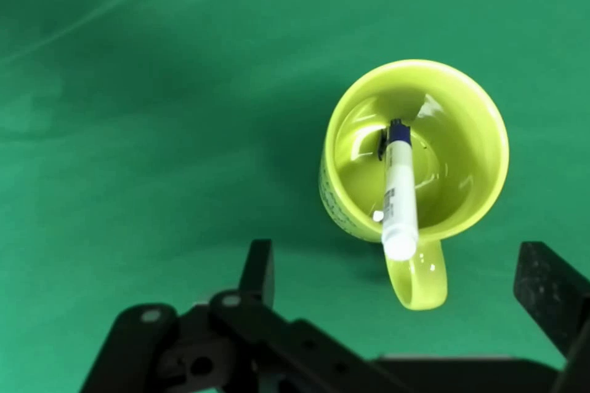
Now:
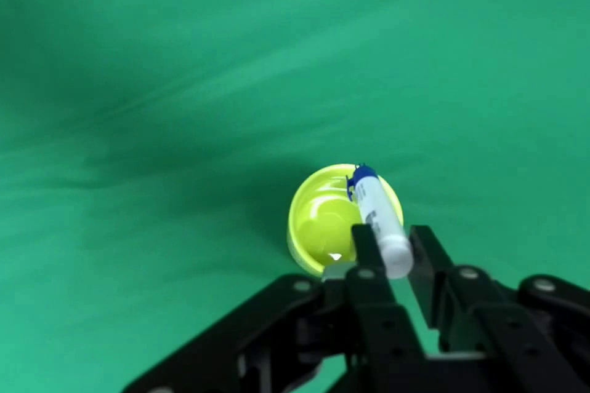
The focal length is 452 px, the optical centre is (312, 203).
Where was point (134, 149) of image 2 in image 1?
[98, 80]
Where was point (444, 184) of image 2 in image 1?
[539, 96]
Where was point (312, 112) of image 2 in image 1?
[343, 9]
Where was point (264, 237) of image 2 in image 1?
[289, 189]
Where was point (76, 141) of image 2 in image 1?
[18, 76]
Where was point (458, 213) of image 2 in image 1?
[562, 137]
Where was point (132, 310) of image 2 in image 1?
[115, 302]
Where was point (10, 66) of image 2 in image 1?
out of view
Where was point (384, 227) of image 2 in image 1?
moved
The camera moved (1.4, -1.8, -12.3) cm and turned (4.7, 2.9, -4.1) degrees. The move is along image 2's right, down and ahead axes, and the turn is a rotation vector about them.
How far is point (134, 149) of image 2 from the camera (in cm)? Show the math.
Same point in image 1: (98, 80)
Lens distortion: small
With the camera's turn undone = (98, 80) rotated by (-4.7, -2.9, 4.1) degrees = (82, 101)
Shift in x = 82 − 134 = -52 px
Pixels from centre = 82 − 312 = -230 px
Depth = (focal length × move right − pixels from centre × move ahead) / shift = (452 × 1.4 − (-230) × (-12.3)) / (-52) = (632.8 − 2829) / (-52) = -2196.2 / (-52) = 42.2 cm
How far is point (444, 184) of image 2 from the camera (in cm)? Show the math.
Same point in image 1: (539, 96)
Lens distortion: small
With the camera's turn undone = (539, 96) rotated by (-4.7, -2.9, 4.1) degrees = (514, 151)
Shift in x = 514 − 444 = 70 px
Pixels from centre = 514 − 312 = 202 px
Depth = (focal length × move right − pixels from centre × move ahead) / shift = (452 × 1.4 − 202 × (-12.3)) / 70 = (632.8 − (-2484.6)) / 70 = 3117.4 / 70 = 44.5 cm
